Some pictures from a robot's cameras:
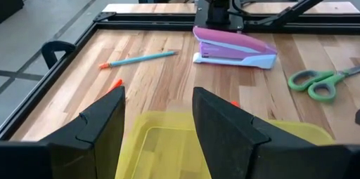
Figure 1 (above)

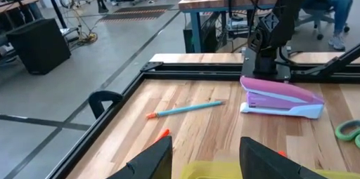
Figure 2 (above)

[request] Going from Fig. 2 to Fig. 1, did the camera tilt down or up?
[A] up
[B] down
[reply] B
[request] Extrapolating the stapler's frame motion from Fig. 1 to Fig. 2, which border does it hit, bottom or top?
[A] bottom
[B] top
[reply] A
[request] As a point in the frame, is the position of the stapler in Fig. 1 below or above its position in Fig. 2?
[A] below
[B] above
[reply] B
